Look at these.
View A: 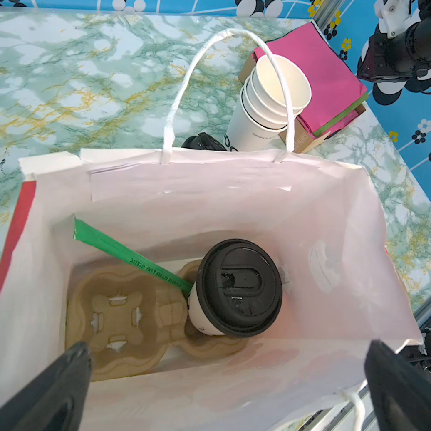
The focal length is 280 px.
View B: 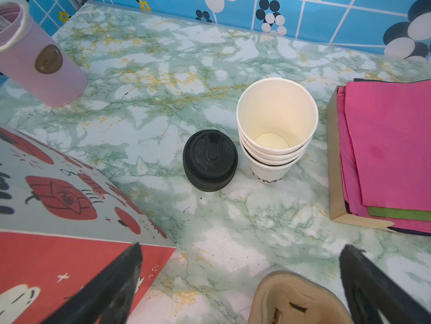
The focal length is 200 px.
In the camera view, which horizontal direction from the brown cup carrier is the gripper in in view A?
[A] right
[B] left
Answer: A
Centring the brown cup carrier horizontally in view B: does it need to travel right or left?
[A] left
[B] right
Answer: A
